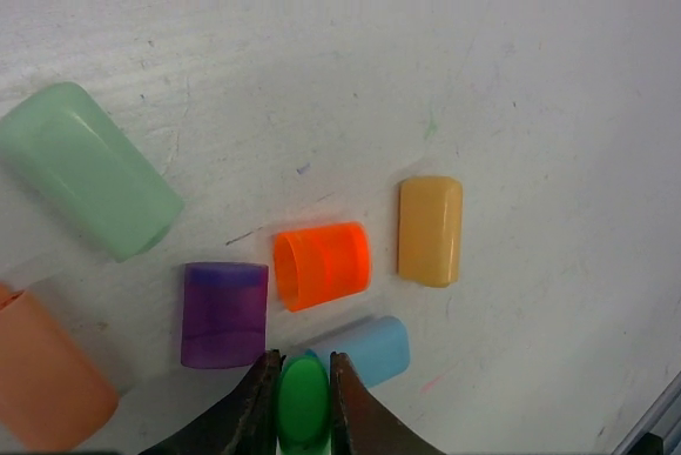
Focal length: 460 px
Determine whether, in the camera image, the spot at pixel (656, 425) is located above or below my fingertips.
The spot at pixel (656, 425) appears below the fingertips in the camera image.
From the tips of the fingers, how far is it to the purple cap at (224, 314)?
That's about 3.2 cm.
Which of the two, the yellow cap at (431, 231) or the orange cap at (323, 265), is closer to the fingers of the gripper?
Looks like the orange cap.
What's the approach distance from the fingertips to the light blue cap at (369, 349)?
About 1.3 cm.
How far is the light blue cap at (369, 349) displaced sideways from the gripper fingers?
1.9 cm right.
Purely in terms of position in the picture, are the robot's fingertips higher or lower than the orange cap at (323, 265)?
The robot's fingertips are lower in the picture.
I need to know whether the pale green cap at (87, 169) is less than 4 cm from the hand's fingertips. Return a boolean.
false
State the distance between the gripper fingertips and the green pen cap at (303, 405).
My estimate: 2.2 cm.
